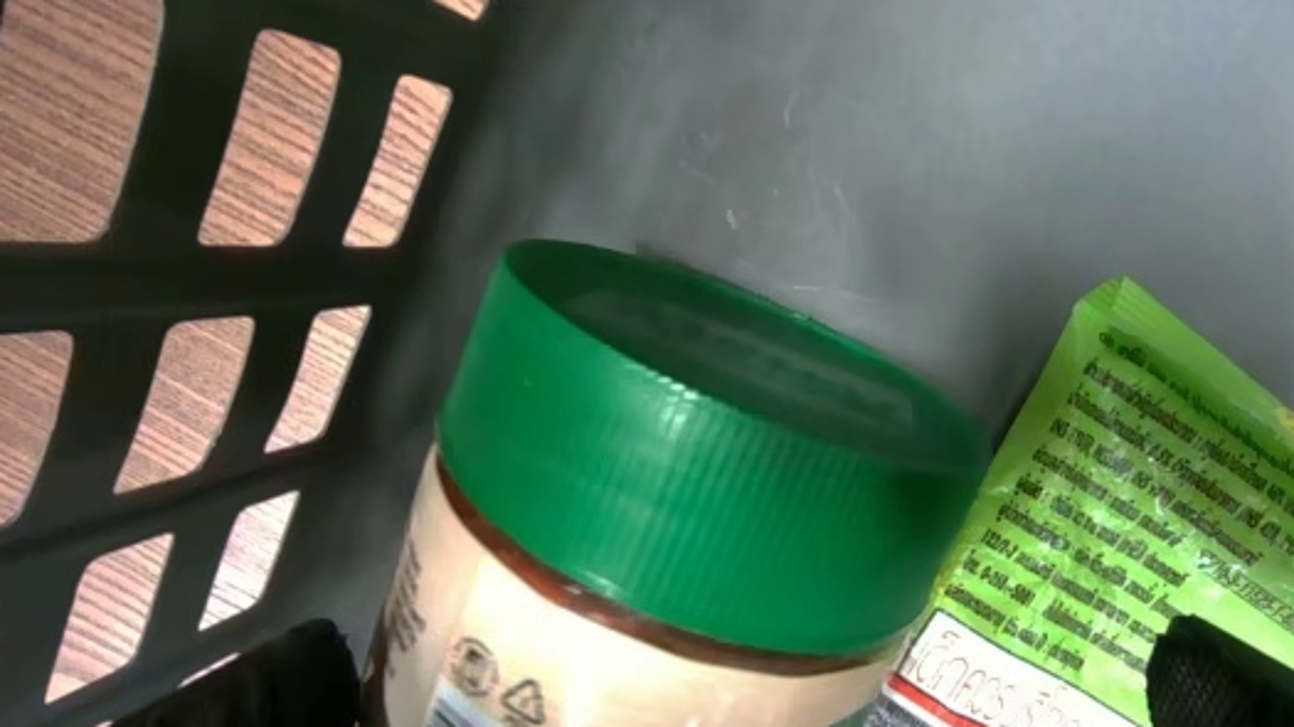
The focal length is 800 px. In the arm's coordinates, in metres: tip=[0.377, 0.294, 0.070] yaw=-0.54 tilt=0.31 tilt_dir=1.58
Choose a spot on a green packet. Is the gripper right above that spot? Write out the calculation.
Green packet: at (1167, 503)
Where the gripper would land: (749, 663)
Gap right in the picture ≈ 0.056 m
Gap up in the picture ≈ 0.012 m
Picture right, in the arm's axes = (cos(yaw), sin(yaw)) = (cos(-0.54), sin(-0.54)) = (0.858, -0.514)
Picture up, in the arm's axes = (-sin(yaw), cos(yaw)) = (0.514, 0.858)
Move = gap right × picture right + gap up × picture up = 0.056 × (0.858, -0.514) + 0.012 × (0.514, 0.858) = (0.054, -0.018) m
Goal = tip + move = (0.377, 0.294) + (0.054, -0.018) = (0.431, 0.276) m
Distance to move = √(0.054² + (-0.018)²) = 0.057 m
Lined up (within 0.02 m)? 0.057 ≥ 0.02, so no
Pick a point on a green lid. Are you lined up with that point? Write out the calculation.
Green lid: at (696, 449)
Where the gripper would land: (749, 663)
Gap right in the picture ≈ -0.003 m
Gap up in the picture ≈ 0.031 m
Picture right, in the arm's axes = (cos(yaw), sin(yaw)) = (cos(-0.54), sin(-0.54)) = (0.858, -0.514)
Picture up, in the arm's axes = (-sin(yaw), cos(yaw)) = (0.514, 0.858)
Move = gap right × picture right + gap up × picture up = -0.003 × (0.858, -0.514) + 0.031 × (0.514, 0.858) = (0.013, 0.028) m
Goal = tip + move = (0.377, 0.294) + (0.013, 0.028) = (0.390, 0.322) m
Distance to move = √(0.013² + 0.028²) = 0.031 m
Lined up (within 0.02 m)? 0.031 ≥ 0.02, so no
